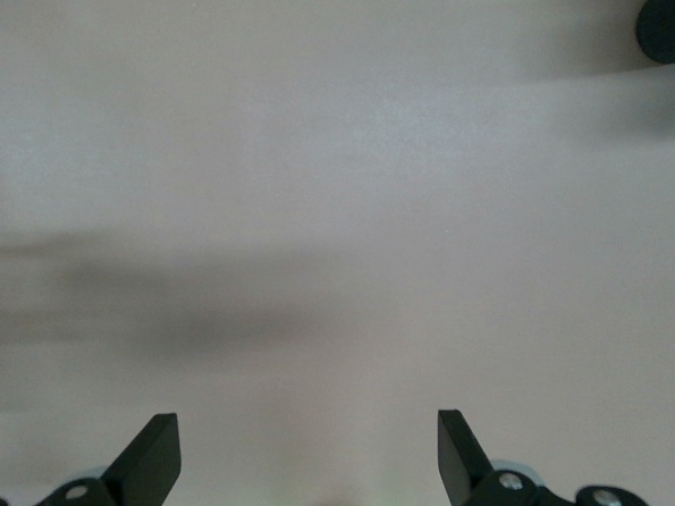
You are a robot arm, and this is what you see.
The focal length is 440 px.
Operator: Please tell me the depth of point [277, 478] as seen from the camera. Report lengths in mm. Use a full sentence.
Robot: Relative to the camera, point [277, 478] sits at a depth of 690 mm.
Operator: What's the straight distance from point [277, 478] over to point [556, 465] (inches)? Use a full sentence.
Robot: Point [277, 478] and point [556, 465] sit about 17.4 in from each other.
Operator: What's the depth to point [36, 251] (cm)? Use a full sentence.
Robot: Point [36, 251] appears at a camera distance of 63.1 cm.
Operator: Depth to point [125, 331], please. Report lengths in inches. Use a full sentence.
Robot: From the lens, point [125, 331] is about 25.6 in away.
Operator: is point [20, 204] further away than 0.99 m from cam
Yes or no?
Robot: No.
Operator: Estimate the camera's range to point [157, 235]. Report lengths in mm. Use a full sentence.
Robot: Point [157, 235] is at a depth of 627 mm.
